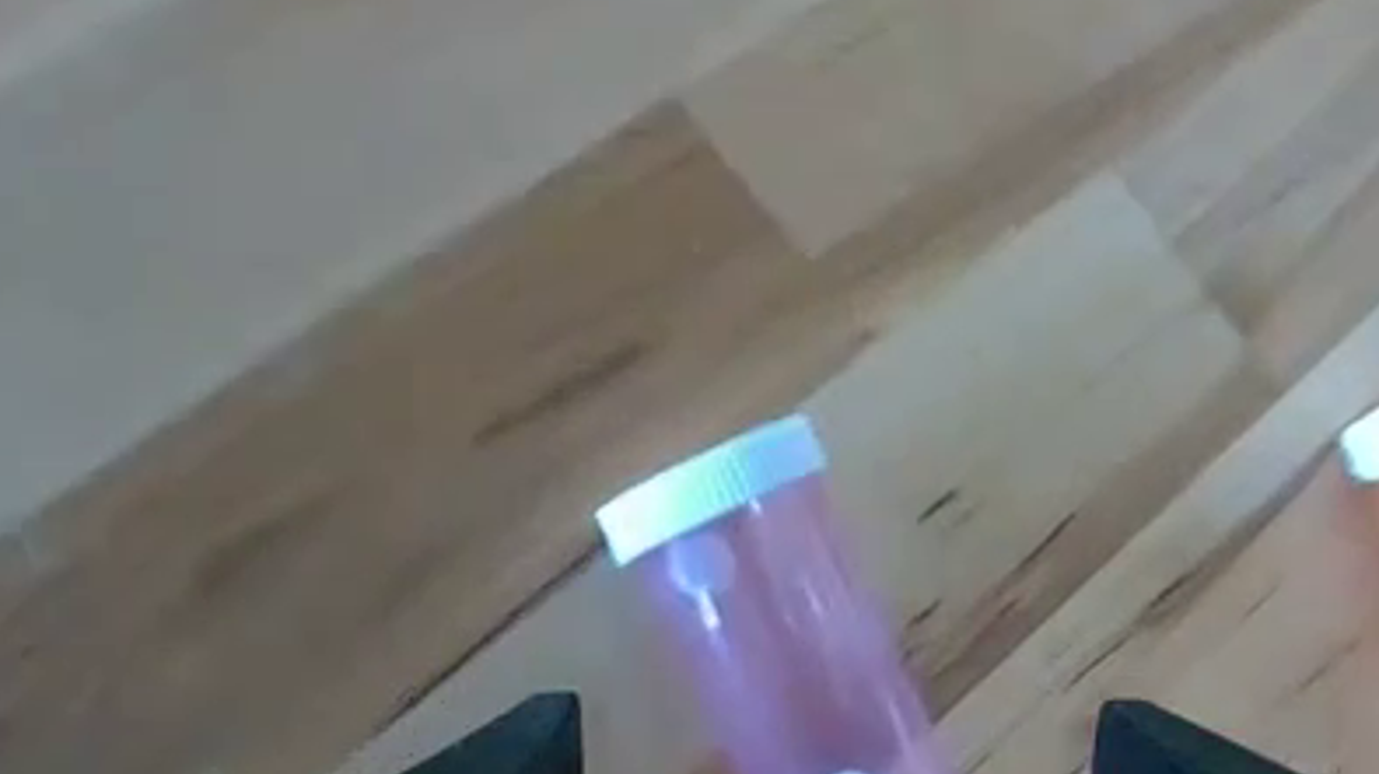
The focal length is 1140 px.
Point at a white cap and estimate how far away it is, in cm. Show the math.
Position in the image: (768, 457)
Opposite edges: (606, 535), (815, 435)
Span in the image = √((815 - 606)² + (535 - 435)²) = 232 px
Actual span ≈ 2.7 cm
Distance from the camera = focal length · actual span / span in the image = 1140 · 2.7 / 232 = 13.3 cm
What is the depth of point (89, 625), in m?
0.13
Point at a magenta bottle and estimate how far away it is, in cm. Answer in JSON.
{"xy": [722, 530], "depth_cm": 12.7}
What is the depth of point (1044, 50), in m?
0.17
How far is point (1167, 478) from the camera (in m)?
0.17
